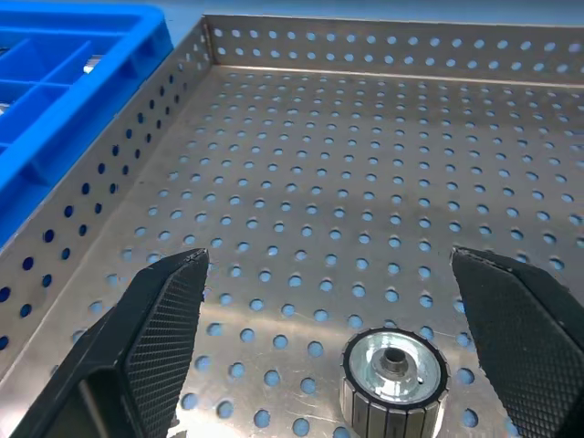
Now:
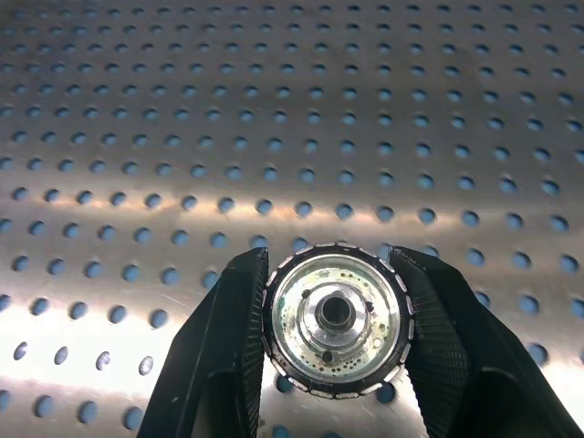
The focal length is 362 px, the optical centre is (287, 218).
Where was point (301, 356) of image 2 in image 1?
moved
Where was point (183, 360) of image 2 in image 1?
on the gripper
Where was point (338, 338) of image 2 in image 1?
moved
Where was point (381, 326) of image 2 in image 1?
moved
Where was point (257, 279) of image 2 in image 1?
on the gripper
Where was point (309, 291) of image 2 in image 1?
moved
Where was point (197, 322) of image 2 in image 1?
on the gripper
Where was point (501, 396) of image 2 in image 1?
on the gripper
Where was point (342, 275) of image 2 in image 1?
moved
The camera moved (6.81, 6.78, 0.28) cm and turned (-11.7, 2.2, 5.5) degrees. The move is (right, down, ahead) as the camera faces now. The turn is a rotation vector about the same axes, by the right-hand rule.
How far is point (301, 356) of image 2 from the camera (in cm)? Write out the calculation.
In image 1: it moved, so can't triangulate
Estimated depth ≈ 8.2 cm
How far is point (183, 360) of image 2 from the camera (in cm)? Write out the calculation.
In image 1: it moves with the camera, so can't triangulate
Estimated depth ≈ 6.1 cm
